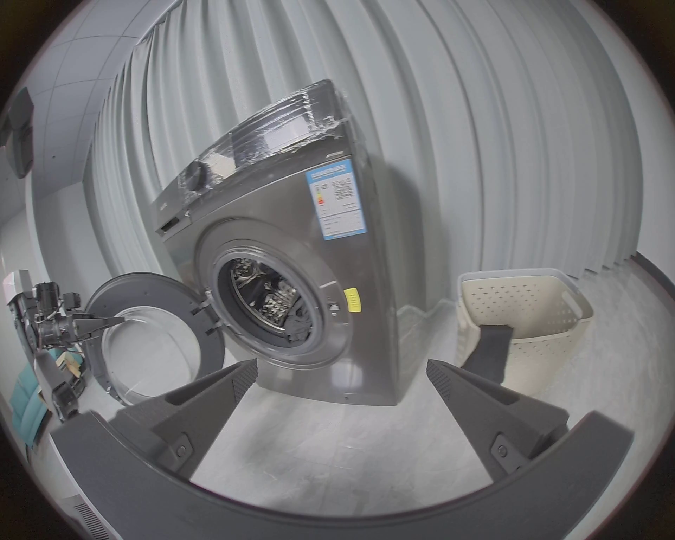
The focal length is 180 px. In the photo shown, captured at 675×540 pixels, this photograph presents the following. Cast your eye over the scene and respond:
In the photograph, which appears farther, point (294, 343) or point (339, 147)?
point (294, 343)

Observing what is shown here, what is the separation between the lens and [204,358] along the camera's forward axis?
17.86 inches

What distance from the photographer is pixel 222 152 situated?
25.8 cm

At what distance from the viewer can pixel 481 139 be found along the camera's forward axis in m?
0.502

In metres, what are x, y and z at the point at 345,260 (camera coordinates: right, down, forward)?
(0.013, -0.016, 0.304)

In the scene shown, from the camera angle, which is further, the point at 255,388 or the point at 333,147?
the point at 255,388

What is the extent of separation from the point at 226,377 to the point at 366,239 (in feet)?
0.819

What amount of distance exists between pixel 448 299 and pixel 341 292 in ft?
2.662

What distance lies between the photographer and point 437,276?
824mm

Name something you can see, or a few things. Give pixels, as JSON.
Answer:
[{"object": "basket", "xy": [524, 309]}]

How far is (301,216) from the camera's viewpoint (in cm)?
28.4

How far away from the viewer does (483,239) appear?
69.0 centimetres

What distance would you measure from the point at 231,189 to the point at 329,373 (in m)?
0.519

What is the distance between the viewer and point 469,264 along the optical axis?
0.743 meters

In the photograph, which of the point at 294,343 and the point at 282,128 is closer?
the point at 282,128

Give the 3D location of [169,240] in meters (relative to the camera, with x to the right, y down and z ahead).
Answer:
(-0.484, -0.083, 0.407)

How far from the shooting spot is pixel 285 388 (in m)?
0.627

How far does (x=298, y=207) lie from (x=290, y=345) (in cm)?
40.0
